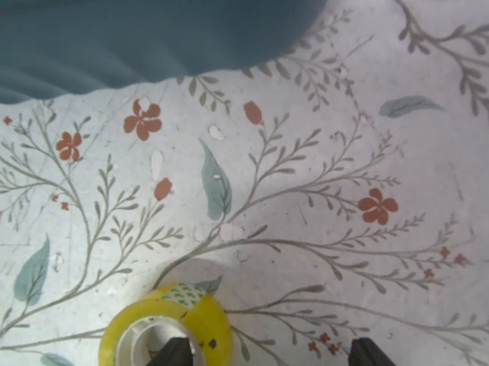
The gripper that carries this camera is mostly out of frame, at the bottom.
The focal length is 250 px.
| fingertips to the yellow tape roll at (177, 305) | 4 centimetres |
